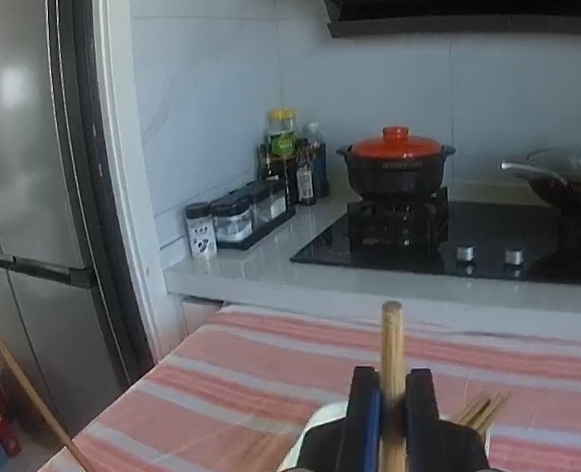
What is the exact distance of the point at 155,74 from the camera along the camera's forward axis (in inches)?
37.86

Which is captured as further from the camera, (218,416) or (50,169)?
(50,169)

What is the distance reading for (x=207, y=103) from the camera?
1.122m

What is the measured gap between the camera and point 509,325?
0.721 metres

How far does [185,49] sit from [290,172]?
0.441 meters

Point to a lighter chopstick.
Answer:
[392,336]

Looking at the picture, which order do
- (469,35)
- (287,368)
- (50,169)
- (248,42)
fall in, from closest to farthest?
1. (287,368)
2. (50,169)
3. (469,35)
4. (248,42)

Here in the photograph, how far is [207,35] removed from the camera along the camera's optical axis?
109.3cm

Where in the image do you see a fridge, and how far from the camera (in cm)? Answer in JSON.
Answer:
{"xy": [10, 88], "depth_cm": 103.4}

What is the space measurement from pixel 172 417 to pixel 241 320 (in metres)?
0.273

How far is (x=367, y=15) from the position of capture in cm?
115.0

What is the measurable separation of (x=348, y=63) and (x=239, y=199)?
1.637 feet

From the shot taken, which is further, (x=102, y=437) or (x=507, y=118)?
(x=507, y=118)

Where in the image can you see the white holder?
(330, 414)

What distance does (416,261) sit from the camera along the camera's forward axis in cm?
91.6

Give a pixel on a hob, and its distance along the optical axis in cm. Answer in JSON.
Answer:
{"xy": [497, 254], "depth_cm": 89.7}

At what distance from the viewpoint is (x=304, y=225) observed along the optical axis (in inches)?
46.63

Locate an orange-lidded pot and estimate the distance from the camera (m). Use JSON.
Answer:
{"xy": [396, 163], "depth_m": 0.977}

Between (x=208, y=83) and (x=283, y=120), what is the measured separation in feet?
0.890

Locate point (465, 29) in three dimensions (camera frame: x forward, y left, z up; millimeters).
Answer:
(1076, -396, 493)

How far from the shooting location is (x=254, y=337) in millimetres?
839

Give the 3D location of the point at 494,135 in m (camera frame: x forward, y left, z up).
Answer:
(1.181, -0.504, 0.255)
